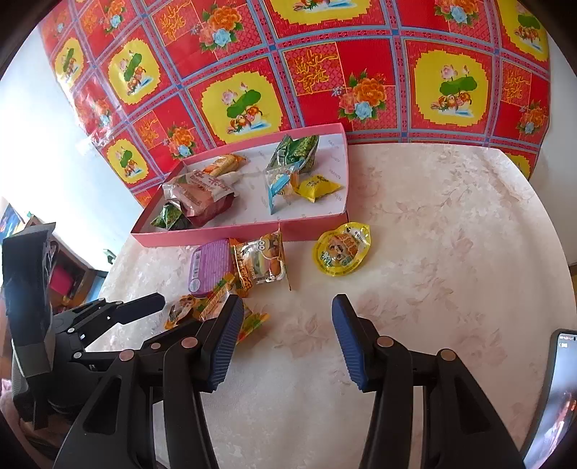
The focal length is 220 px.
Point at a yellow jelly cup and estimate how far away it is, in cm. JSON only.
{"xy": [341, 248], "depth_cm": 16.3}
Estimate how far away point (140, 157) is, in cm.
35.2
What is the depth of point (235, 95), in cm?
25.2
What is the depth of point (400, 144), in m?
0.255
